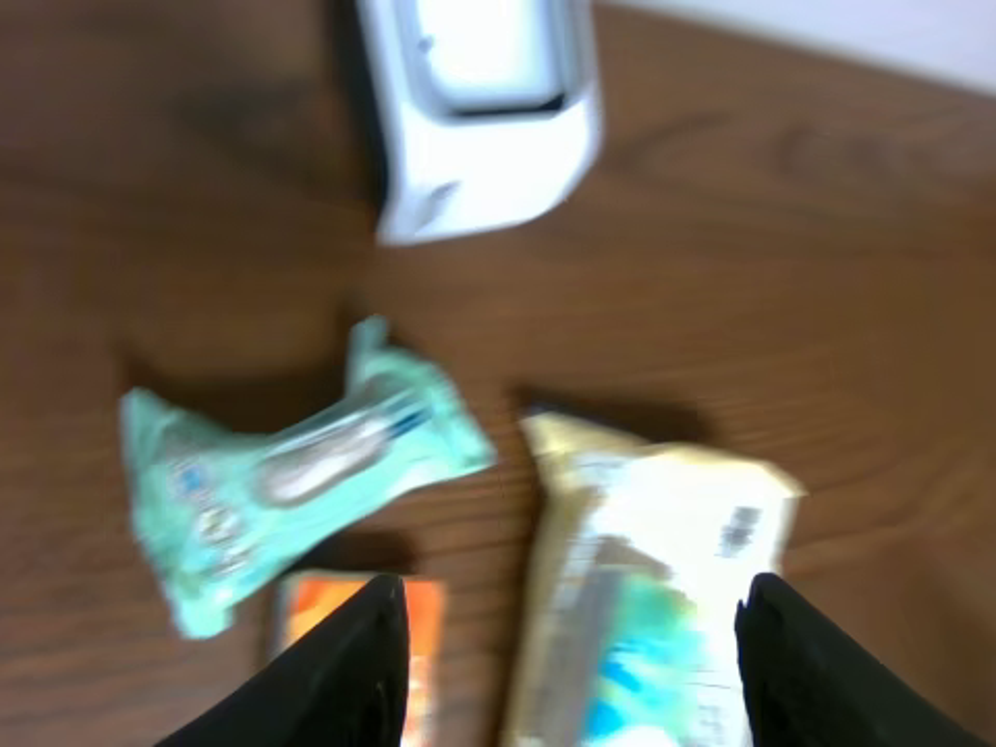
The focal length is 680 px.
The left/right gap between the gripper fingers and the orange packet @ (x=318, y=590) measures 8.2 cm to the left.
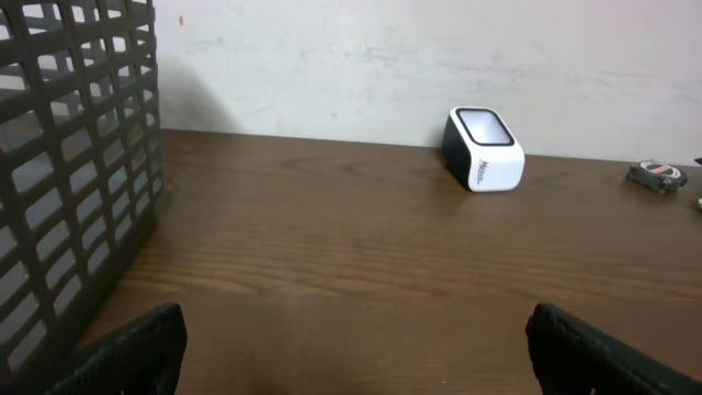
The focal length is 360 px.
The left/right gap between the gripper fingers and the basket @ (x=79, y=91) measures 17.0 cm to the left.
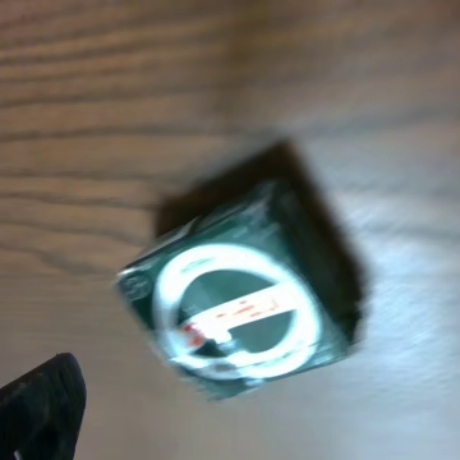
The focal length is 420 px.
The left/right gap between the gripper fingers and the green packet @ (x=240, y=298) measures 1.4 cm to the left.
